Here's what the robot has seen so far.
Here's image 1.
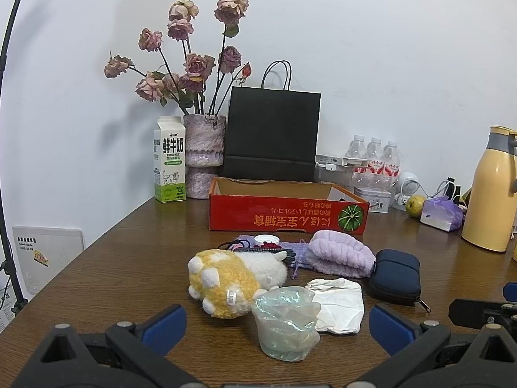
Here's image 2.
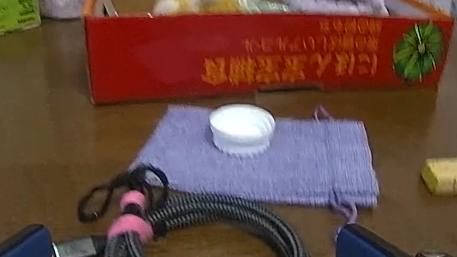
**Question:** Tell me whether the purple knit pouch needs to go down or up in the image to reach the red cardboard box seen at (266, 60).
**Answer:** up

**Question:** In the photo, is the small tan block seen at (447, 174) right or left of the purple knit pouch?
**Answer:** right

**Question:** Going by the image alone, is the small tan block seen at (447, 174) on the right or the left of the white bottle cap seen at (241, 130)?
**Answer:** right

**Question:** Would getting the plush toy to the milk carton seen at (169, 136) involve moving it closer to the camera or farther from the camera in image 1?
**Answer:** farther

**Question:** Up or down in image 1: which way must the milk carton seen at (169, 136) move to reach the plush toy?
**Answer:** down

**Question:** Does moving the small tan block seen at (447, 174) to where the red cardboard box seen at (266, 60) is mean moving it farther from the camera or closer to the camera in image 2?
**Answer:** farther

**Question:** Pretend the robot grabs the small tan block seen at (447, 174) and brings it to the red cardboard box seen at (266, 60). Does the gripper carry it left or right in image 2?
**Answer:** left

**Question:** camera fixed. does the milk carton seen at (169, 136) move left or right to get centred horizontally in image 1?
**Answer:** right

